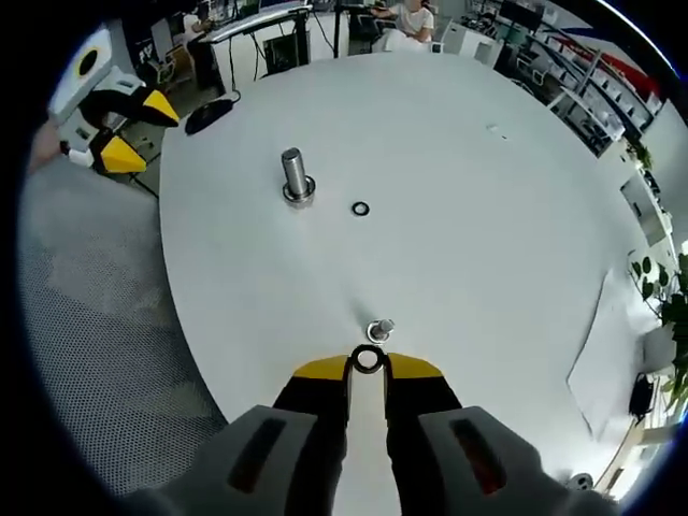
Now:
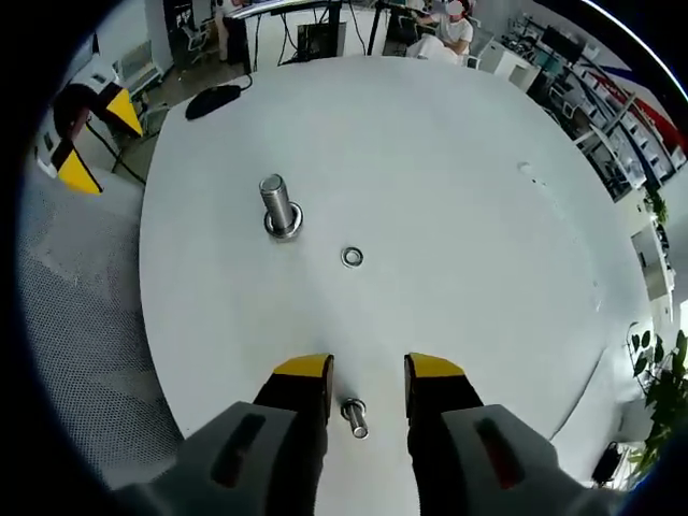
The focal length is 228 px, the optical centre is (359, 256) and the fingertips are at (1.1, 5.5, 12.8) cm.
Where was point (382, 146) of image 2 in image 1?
[368, 127]
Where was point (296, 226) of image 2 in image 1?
[310, 191]
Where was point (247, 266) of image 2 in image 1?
[272, 231]
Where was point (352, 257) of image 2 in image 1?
[360, 209]
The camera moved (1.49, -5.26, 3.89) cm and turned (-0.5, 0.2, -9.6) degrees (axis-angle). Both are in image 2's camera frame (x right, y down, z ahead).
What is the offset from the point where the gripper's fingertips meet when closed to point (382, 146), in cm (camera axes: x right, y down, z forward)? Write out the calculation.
In image 1: (368, 127)
Lens distortion: too large to triangulate
Depth ~ 26.7 cm
Right of the camera ~ 2.9 cm
Down from the camera ~ -14.1 cm
From the fingertips = (right, down, depth) - fingertips = (2.9, -14.1, 26.7) - (1.1, 5.5, 12.8) = (1.8, -19.6, 13.9) cm
Is that point where the fingertips would close? no
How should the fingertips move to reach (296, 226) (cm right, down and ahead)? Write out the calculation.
In image 1: (310, 191)
Lens distortion: small
Without the rotation = (310, 191) rotated by (0.5, -0.2, 9.6) degrees = (321, 181)
Parallax in y = 181 - 226 = -45 px
Pixels from centre = 181 - 256 = -75 px
Depth = (focal length * move down - pixels from centre * move ahead) / parallax = (228 * (-5.26) - (-75) * 3.89) / (-45) = (-1199.28 - (-291.75)) / (-45) = -907.53 / (-45) = 20.2 cm
Right of the camera ~ -5.8 cm
Down from the camera ~ -2.8 cm
From the fingertips = (right, down, depth) - fingertips = (-5.8, -2.8, 20.2) - (1.1, 5.5, 12.8) = (-6.9, -8.3, 7.4) cm
Is that point where the fingertips would close? no
